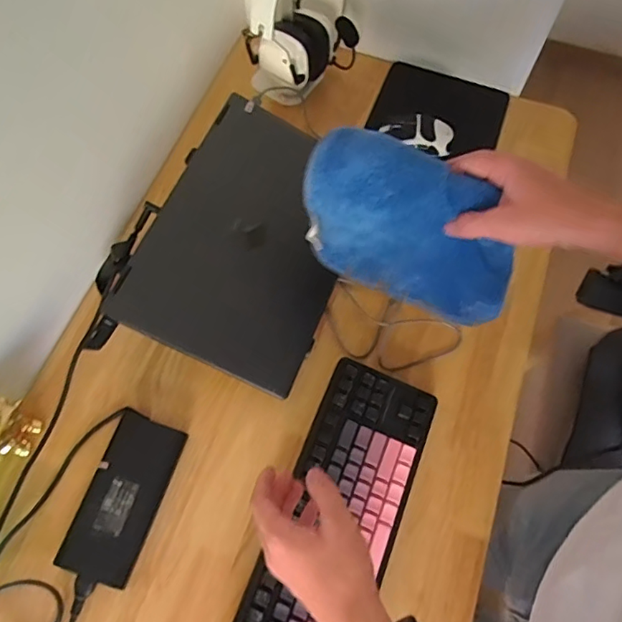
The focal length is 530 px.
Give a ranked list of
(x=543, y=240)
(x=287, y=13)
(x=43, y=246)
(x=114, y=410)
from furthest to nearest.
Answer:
(x=43, y=246) → (x=287, y=13) → (x=114, y=410) → (x=543, y=240)

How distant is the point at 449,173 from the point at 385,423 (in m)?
0.313

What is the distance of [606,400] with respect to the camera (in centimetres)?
95.2

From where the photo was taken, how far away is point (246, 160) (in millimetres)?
735

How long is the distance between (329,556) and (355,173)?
32.4 cm

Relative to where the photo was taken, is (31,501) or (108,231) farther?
(108,231)

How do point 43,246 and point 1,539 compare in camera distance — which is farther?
point 43,246

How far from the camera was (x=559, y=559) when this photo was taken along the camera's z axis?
452 millimetres

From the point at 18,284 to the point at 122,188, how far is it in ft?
0.867

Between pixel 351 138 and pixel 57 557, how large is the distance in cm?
55.0

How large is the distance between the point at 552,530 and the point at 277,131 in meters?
0.600

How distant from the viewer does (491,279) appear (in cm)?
52.4

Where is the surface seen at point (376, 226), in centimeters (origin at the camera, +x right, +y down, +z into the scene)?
(6.5, -8.3, 52.0)

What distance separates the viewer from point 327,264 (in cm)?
61.2

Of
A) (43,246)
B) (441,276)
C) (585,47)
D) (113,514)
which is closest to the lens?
(441,276)

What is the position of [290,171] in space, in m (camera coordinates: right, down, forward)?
(-0.029, -0.198, 0.751)

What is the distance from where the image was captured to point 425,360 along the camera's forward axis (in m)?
0.698

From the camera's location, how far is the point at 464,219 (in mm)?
460

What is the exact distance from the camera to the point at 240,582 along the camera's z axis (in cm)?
60.8

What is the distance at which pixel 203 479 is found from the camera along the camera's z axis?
2.121 ft

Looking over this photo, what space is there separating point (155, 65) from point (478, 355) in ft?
2.310

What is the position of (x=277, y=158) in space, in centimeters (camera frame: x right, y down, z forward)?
(-4.7, -21.5, 74.8)

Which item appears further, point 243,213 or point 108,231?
point 108,231
